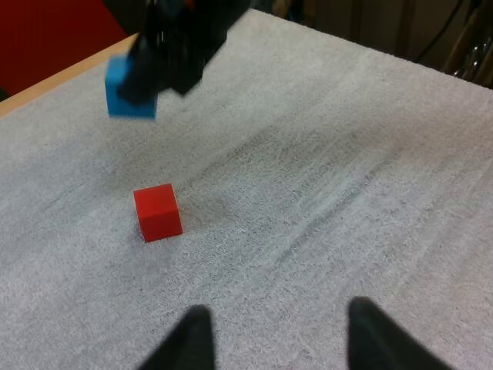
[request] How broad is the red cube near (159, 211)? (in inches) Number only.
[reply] 1.6
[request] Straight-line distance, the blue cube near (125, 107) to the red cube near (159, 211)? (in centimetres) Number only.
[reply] 11.0
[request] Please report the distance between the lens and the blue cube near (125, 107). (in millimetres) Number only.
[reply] 398
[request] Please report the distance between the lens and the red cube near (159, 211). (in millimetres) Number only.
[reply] 459
